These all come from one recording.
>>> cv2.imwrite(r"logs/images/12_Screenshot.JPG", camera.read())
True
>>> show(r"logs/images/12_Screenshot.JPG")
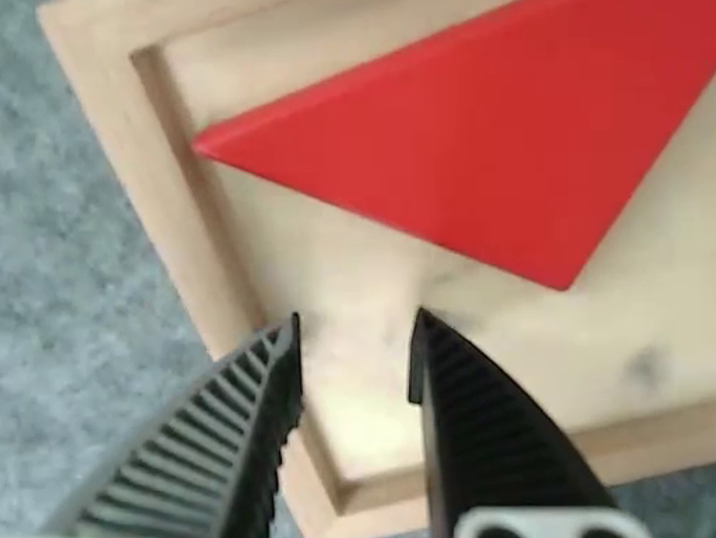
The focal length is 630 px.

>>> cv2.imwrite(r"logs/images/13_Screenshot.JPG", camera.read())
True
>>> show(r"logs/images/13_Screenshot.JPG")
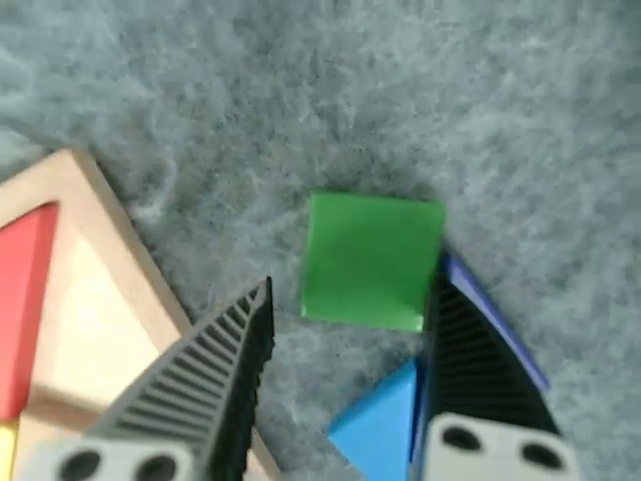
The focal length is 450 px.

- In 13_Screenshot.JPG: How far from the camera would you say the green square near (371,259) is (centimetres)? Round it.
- 12 cm.
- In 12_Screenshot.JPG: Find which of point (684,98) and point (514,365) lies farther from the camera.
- Point (514,365).
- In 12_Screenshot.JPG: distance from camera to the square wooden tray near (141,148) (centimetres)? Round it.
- 10 cm.
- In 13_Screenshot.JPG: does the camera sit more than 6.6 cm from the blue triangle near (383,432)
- Yes.
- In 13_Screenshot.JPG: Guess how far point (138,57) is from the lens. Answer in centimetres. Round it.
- 12 cm.
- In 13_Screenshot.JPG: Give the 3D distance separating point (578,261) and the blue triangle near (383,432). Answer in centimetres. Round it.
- 7 cm.
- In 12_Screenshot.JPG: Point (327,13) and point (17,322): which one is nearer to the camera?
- Point (327,13).
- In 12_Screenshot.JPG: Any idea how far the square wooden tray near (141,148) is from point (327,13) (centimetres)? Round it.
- 4 cm.
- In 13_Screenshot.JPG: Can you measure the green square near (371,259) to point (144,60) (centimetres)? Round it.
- 8 cm.
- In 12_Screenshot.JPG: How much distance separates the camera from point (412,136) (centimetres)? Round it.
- 10 cm.
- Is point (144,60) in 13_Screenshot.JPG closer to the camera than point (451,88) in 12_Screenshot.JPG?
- No.
